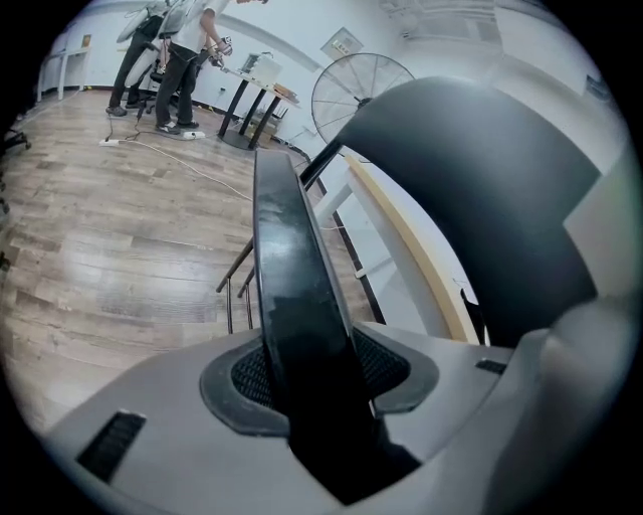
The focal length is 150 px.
**Question:** What's the depth of the point at (343,228) in this frame? Roughly is fine.
**Answer:** Somewhere near 178 cm.

**Question:** For this image, is the camera closer to the point at (235,296) or not, when compared with the point at (244,139)? (yes/no)
**Answer:** yes

**Question:** Please tell me the depth of the point at (185,330) as seen from the camera. Roughly is fine.
**Answer:** Somewhere near 47 cm.

